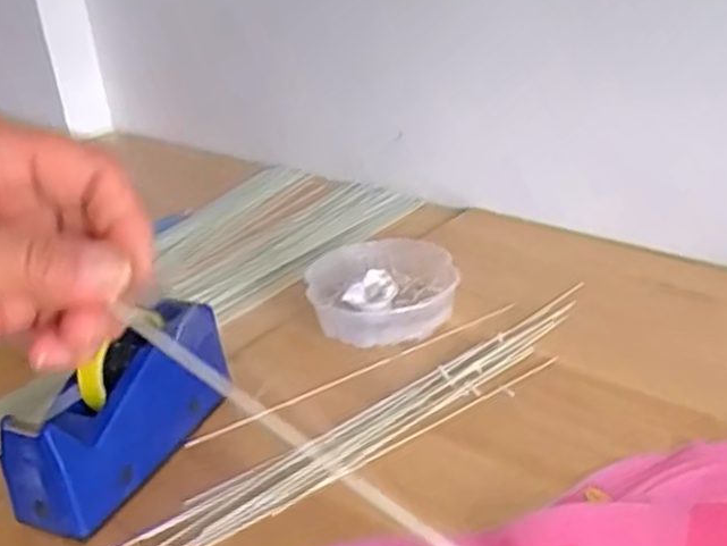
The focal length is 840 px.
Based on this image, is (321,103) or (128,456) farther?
(321,103)

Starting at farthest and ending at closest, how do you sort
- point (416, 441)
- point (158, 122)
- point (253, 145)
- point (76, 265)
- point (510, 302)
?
1. point (253, 145)
2. point (158, 122)
3. point (510, 302)
4. point (416, 441)
5. point (76, 265)

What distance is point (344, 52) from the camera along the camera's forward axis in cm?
109.0

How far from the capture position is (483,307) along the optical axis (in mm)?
859

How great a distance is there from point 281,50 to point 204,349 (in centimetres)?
45.6

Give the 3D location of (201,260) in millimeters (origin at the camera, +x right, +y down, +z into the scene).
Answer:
(-198, -15, 1036)

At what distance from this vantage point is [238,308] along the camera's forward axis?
92.7cm

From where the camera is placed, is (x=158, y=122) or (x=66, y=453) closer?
(x=66, y=453)

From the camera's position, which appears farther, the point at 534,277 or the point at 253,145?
the point at 253,145

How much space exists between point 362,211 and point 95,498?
60.4cm

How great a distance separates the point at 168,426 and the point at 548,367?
1.117 feet

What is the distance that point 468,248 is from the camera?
3.288ft

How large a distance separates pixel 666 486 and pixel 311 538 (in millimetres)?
263

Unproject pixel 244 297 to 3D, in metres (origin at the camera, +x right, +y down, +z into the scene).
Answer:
(-0.134, 0.028, 0.954)

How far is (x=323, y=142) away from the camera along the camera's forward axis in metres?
1.308

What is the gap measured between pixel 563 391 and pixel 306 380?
240 mm

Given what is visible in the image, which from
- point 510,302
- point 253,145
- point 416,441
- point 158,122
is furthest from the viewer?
point 253,145

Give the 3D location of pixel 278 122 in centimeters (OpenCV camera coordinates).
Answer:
(-12.4, -22.0, 124.2)

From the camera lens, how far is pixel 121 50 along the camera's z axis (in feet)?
2.983

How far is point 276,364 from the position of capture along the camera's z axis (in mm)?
823

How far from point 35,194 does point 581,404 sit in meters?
0.548

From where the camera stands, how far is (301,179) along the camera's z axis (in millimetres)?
1255

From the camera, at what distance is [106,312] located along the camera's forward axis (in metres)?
0.268
